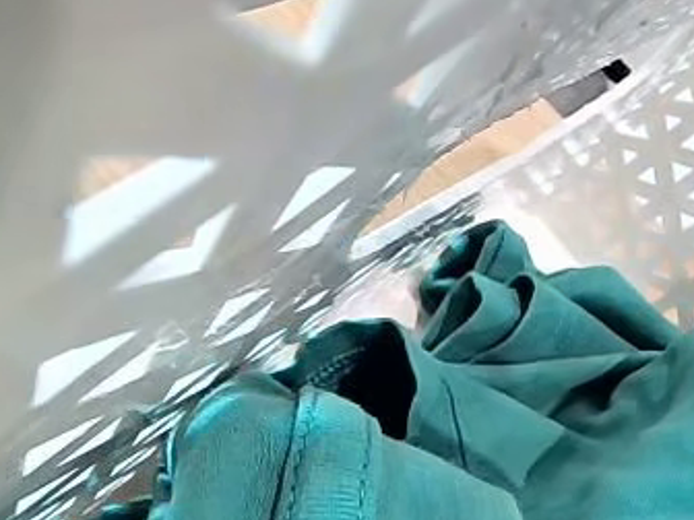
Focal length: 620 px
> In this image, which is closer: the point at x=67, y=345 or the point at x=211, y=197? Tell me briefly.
That would be the point at x=211, y=197.
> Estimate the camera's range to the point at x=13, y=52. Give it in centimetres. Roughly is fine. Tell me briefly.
Looks like 3 centimeters.
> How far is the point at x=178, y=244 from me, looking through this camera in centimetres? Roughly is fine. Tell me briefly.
Somewhere near 10 centimeters.
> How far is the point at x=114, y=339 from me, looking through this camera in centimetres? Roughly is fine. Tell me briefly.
12 centimeters.
